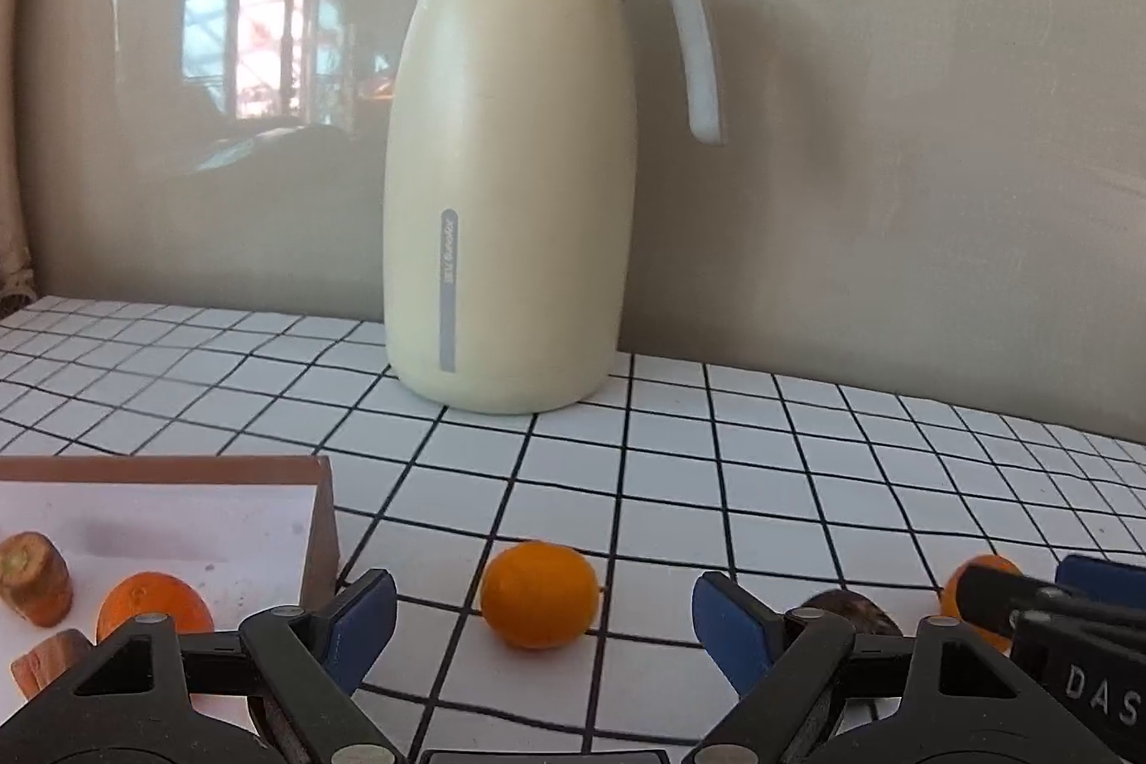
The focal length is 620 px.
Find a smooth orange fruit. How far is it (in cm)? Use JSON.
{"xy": [538, 591], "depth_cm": 18.2}
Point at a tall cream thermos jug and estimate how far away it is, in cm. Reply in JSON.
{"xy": [511, 157], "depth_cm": 25.7}
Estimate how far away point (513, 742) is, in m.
0.161
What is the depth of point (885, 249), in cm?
37.1
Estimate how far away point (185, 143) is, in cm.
41.4
